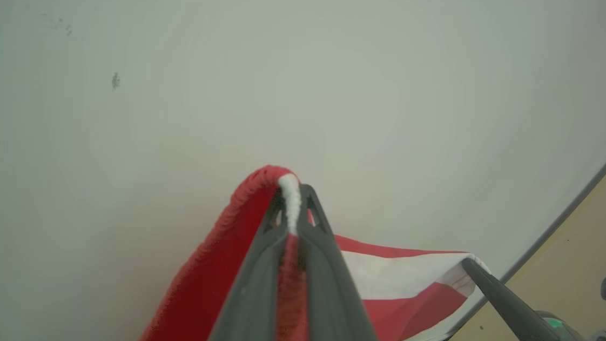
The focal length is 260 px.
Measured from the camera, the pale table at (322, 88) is 10 inches away.
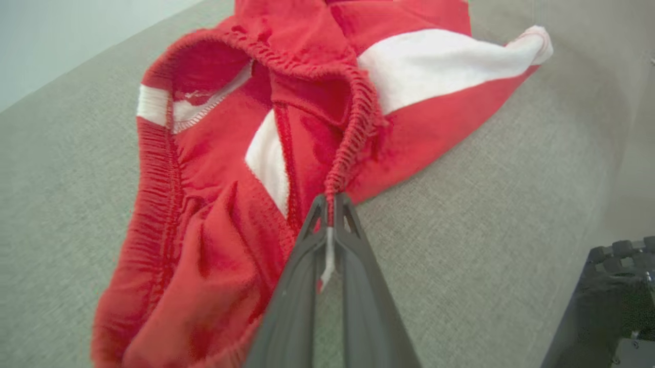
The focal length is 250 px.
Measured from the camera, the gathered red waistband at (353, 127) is 5 inches away.
